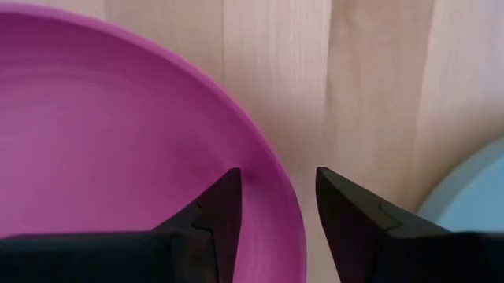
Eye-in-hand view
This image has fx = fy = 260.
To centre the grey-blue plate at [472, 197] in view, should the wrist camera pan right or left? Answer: right
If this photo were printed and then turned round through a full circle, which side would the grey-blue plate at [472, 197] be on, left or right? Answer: right
